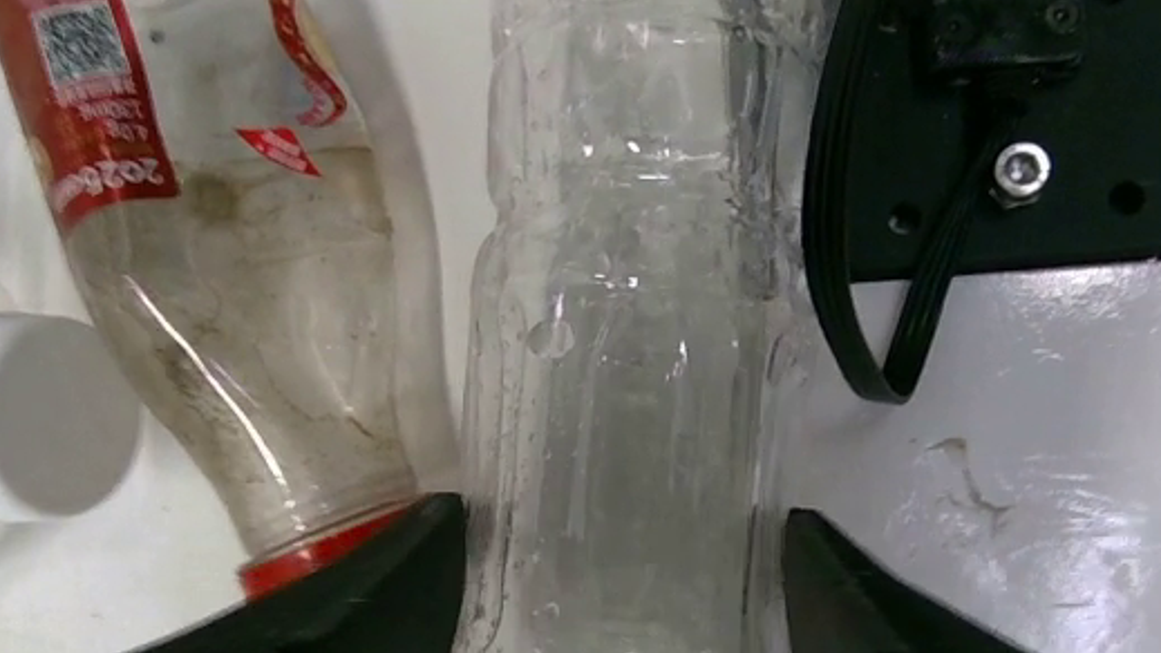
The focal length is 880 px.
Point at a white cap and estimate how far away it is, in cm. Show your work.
Location: (39, 408)
Endpoints: (41, 316), (41, 519)
Apparent size = 519 − 316 = 203 px
True size ≈ 3.7 cm
Distance from the camera = focal length × true size / apparent size = 880 × 3.7 / 203 = 16.0 cm
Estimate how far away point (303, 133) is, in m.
0.173
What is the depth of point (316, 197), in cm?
17.2
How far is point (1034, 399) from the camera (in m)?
0.169
